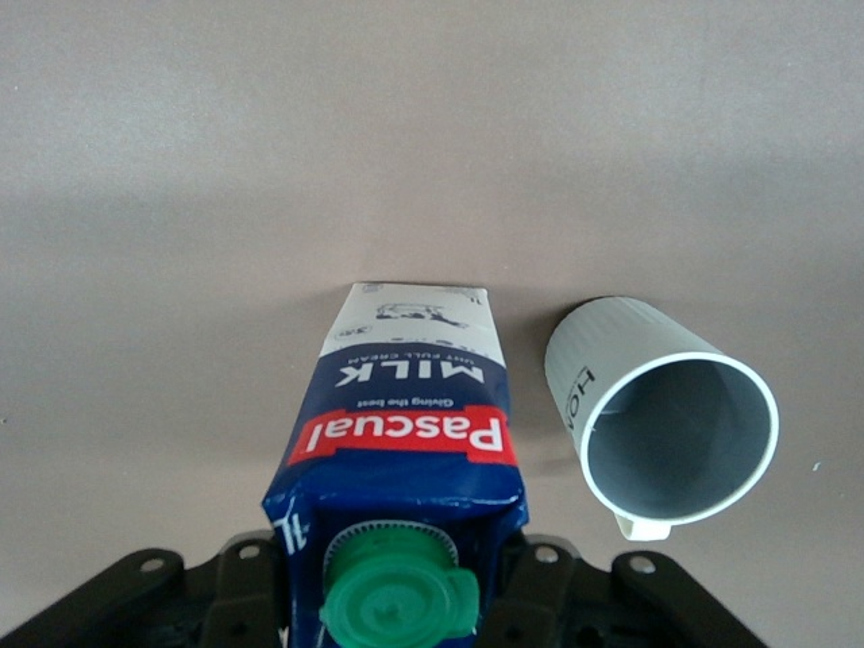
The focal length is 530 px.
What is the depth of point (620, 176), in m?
0.274
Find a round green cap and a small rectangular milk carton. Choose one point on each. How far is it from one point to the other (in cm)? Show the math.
Round green cap: at (401, 601), depth ≈ 11.3 cm
Small rectangular milk carton: at (404, 461), depth ≈ 12.6 cm
Gap in the image plane ≈ 2.7 cm
Depth gap = 12.6 − 11.3 = 1.3 cm
Straight-line distance = √(gap in the image plane² + depth gap²) = √(2.7² + 1.3²) = 3.0 cm
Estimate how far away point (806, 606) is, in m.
0.367
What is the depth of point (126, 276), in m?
0.293
